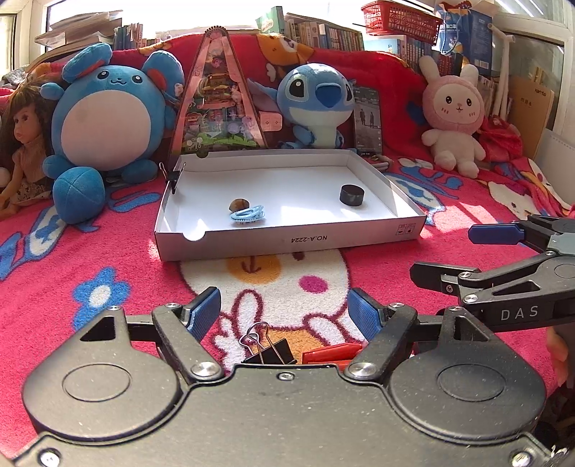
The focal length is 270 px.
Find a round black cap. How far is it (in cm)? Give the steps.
Position in the image: (350, 195)
Edges: (340, 193), (363, 197)
Size in pixels = √((363 − 340)² + (197 − 193)²) = 23 px
Actual size ≈ 3.2 cm
Depth = focal length × actual size / size in pixels = 270 × 3.2 / 23 = 37.6 cm
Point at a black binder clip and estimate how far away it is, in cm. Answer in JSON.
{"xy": [278, 354], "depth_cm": 16.3}
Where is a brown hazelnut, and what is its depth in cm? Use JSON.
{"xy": [238, 205], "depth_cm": 30.7}
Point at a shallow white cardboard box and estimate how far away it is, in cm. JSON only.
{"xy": [296, 187], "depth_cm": 39.2}
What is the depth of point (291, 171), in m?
0.437
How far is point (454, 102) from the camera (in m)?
0.479
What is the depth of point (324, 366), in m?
0.062
